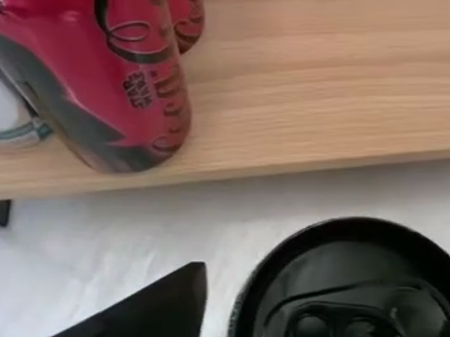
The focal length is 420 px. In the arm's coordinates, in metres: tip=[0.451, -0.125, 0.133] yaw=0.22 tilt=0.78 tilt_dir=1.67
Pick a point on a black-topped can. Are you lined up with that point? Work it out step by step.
Black-topped can: at (360, 324)
Where the gripper would land if lowered vertically: (326, 278)
Error right in the picture: about 0.003 m
Error up in the picture: about -0.015 m
Picture right, in the arm's axes = (cos(yaw), sin(yaw)) = (cos(0.22), sin(0.22)) = (0.976, 0.218)
Picture up, in the arm's axes = (-sin(yaw), cos(yaw)) = (-0.218, 0.976)
Move = error right * picture right + error up * picture up = 0.003 * (0.976, 0.218) + (-0.015) * (-0.218, 0.976) = (0.006, -0.014) m
Target = tip + move = (0.451, -0.125) + (0.006, -0.014) = (0.457, -0.139) m
Distance to move = sqrt(0.006^2 + (-0.014)^2) = 0.015 m
Lined up (within 0.02 m)? 0.015 < 0.02, so yes
